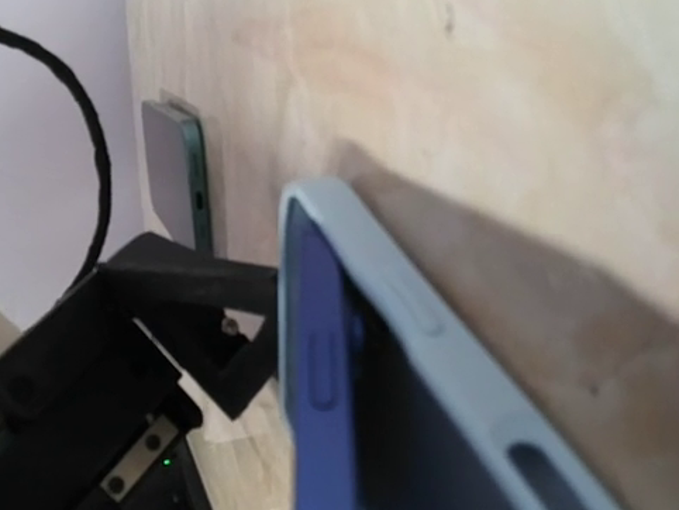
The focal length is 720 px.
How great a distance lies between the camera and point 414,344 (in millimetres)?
102

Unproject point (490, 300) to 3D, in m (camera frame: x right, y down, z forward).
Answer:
(0.023, 0.007, 0.106)

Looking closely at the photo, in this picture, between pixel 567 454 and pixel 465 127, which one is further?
pixel 465 127

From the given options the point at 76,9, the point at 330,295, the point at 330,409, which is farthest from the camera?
the point at 76,9

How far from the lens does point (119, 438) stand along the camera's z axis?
0.221 meters

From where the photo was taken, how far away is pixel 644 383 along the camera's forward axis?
0.251 ft

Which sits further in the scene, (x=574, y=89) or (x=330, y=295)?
(x=330, y=295)

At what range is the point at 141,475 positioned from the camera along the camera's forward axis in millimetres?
230

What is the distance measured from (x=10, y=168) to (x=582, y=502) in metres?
0.661

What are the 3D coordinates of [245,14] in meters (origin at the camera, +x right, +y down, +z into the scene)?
(-0.029, -0.076, 0.219)

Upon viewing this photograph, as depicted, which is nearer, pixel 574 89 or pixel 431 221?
pixel 574 89

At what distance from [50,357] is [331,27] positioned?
131 mm

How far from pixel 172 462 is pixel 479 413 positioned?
18.98 inches

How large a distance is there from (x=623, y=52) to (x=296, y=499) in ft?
0.199

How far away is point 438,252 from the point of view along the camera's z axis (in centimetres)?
12.0

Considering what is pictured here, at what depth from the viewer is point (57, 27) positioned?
61.7cm

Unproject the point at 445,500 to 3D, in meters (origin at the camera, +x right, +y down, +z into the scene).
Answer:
(0.015, 0.035, 0.099)

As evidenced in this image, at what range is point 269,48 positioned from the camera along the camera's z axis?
0.652ft

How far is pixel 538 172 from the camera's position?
0.091m

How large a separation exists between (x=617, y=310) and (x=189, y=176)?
0.840 ft

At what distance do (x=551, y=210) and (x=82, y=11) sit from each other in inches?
24.91

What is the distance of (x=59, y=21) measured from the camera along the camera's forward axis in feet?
2.023

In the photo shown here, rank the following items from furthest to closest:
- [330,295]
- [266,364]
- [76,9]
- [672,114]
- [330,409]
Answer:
[76,9]
[266,364]
[330,295]
[330,409]
[672,114]
